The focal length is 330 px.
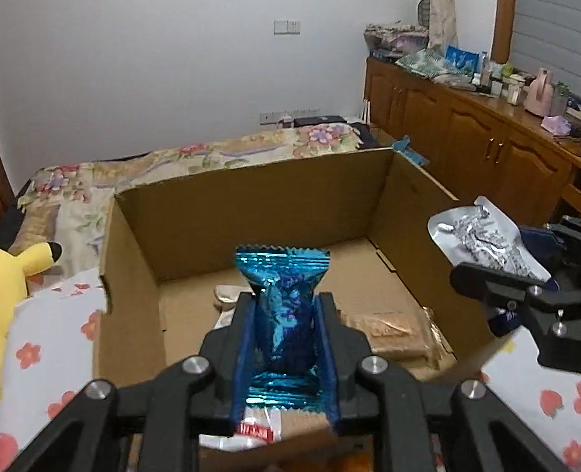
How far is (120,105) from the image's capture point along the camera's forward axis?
1641 mm

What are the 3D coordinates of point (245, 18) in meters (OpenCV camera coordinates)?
(-0.266, -1.263, 1.588)

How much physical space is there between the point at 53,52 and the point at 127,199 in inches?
71.85

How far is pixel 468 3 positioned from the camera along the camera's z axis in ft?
4.615

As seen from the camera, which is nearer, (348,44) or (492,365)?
(492,365)

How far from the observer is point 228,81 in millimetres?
1808

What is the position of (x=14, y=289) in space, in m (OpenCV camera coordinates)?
(-0.535, 0.114, 0.460)

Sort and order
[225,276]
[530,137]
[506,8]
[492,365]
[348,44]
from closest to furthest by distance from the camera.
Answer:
[492,365] < [225,276] < [530,137] < [506,8] < [348,44]

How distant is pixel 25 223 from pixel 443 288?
44.83 inches

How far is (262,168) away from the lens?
31.6cm

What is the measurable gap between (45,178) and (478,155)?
75.20 inches

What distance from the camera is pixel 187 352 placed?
293mm

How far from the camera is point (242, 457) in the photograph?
143mm

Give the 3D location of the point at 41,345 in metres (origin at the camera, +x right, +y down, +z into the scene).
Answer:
(-0.277, 0.127, 0.272)

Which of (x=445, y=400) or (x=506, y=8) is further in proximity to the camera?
(x=506, y=8)

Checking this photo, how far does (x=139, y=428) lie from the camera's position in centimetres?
6.4

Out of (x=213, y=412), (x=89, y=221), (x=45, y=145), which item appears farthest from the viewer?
(x=45, y=145)

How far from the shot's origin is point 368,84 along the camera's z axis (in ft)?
6.829

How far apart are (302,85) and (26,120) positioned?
1.825 meters

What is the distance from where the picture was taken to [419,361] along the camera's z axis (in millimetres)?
283

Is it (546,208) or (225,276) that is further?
(546,208)

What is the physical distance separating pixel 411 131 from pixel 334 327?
6.451 feet

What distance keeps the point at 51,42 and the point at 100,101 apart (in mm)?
509
